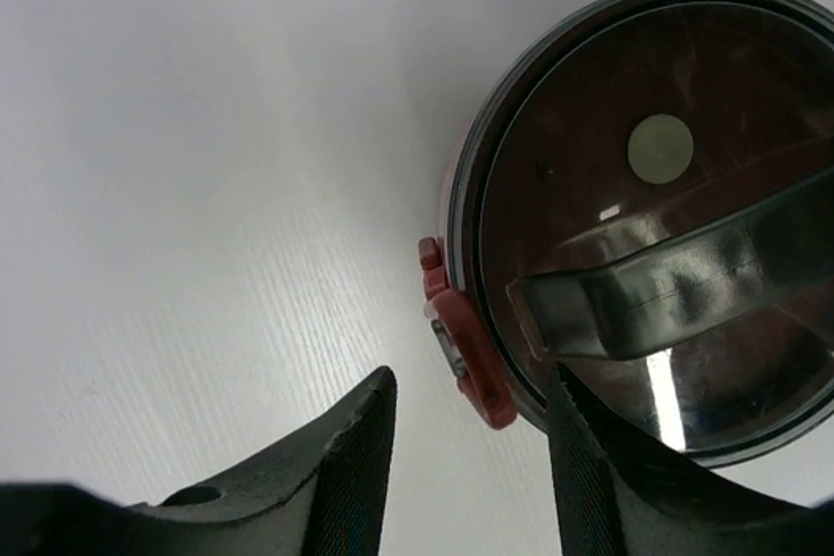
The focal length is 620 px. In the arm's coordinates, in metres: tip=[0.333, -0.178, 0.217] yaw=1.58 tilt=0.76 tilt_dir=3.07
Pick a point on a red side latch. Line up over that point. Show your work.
Red side latch: pixel (470, 344)
Spot straight below the gripper: (460, 362)
Error right in the image ~ 0.002 m
Error up in the image ~ 0.004 m
Image right, in the arm's axes = (cos(yaw), sin(yaw)) = (cos(1.58), sin(1.58)) = (-0.009, 1.000)
Image up, in the arm's axes = (-sin(yaw), cos(yaw)) = (-1.000, -0.009)
Move = error right * image right + error up * image up = 0.002 * (-0.009, 1.000) + 0.004 * (-1.000, -0.009) = (-0.004, 0.002) m
Target = tip + move = (0.333, -0.178) + (-0.004, 0.002) = (0.329, -0.176) m
Length of the move = sqrt((-0.004)**2 + 0.002**2) = 0.004 m
Lined up before moving (within 0.02 m)? 0.004 < 0.02, so yes
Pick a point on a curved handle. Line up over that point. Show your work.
Curved handle: pixel (719, 257)
Spot straight below the gripper: (460, 362)
Error right in the image ~ 0.057 m
Error up in the image ~ 0.028 m
Image right, in the arm's axes = (cos(yaw), sin(yaw)) = (cos(1.58), sin(1.58)) = (-0.009, 1.000)
Image up, in the arm's axes = (-sin(yaw), cos(yaw)) = (-1.000, -0.009)
Move = error right * image right + error up * image up = 0.057 * (-0.009, 1.000) + 0.028 * (-1.000, -0.009) = (-0.029, 0.057) m
Target = tip + move = (0.333, -0.178) + (-0.029, 0.057) = (0.304, -0.121) m
Length of the move = sqrt((-0.029)**2 + 0.057**2) = 0.064 m
Lined up before moving (within 0.02 m)? 0.064 >= 0.02, so no
